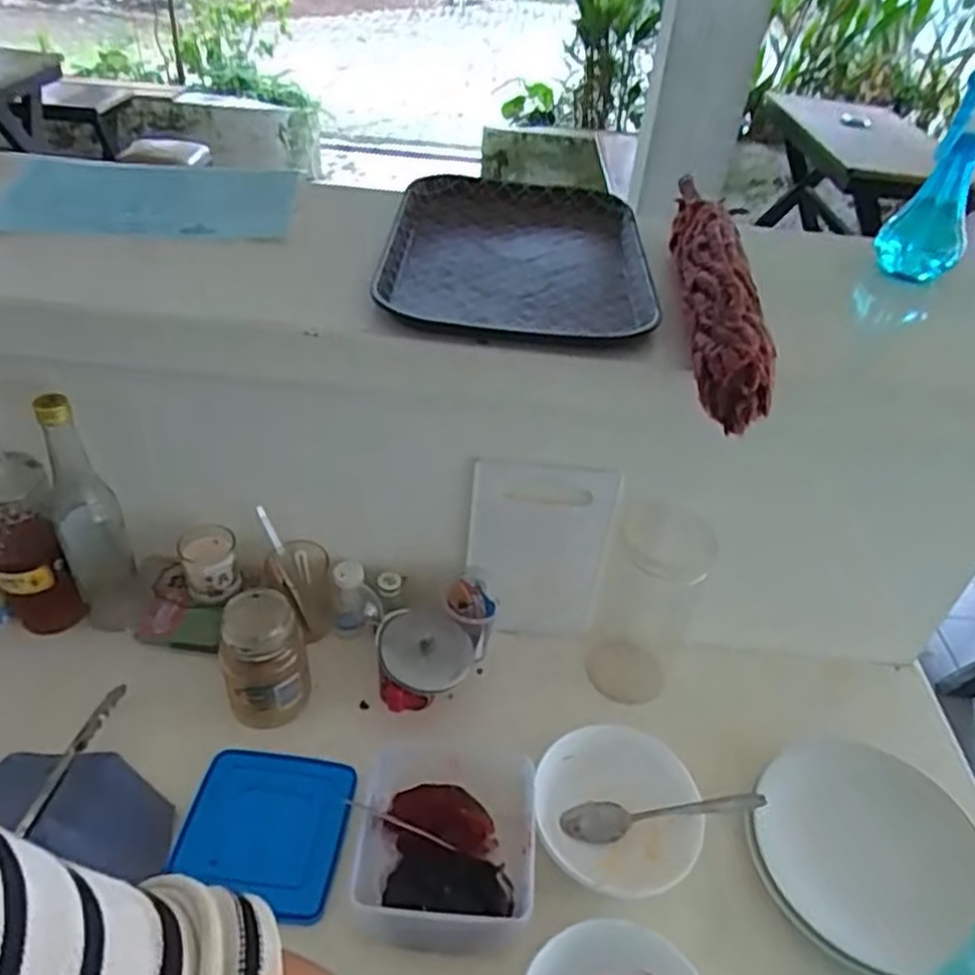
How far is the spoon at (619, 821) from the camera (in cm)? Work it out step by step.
Edges: (559, 818), (762, 807)
Real size parallel to the image plane ≈ 17.9 cm
Apparent size = √((762 − 559)² + (818 − 807)²) = 203 px
Focal length ≈ 740 px
Depth = focal length × real size / apparent size = 740 × 17.9 / 203 = 65.3 cm
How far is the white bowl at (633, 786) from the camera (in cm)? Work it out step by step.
Edges: (619, 725), (619, 898)
Real size parallel to the image plane ≈ 15.2 cm
Apparent size = 898 − 725 = 173 px
Depth = focal length × real size / apparent size = 740 × 15.2 / 173 = 65.0 cm
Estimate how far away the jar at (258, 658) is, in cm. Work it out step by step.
Edges: (248, 589), (280, 726)
Real size parallel to the image plane ≈ 13.4 cm
Apparent size = √((280 − 248)² + (726 − 589)²) = 141 px
Depth = focal length × real size / apparent size = 740 × 13.4 / 141 = 70.3 cm
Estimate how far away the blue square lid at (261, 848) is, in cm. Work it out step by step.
Edges: (332, 761), (283, 923)
Real size parallel to the image plane ≈ 14.8 cm
Apparent size = √((332 − 283)² + (923 − 761)²) = 169 px
Depth = focal length × real size / apparent size = 740 × 14.8 / 169 = 64.8 cm
